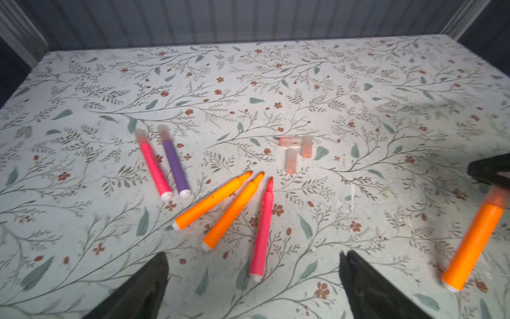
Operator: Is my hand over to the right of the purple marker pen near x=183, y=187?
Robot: Yes.
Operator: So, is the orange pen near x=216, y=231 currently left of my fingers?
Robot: Yes.
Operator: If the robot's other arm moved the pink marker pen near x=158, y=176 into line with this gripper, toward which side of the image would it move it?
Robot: right
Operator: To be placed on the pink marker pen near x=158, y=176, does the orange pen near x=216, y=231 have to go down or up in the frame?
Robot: up
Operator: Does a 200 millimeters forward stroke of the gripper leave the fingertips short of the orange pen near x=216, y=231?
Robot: No.
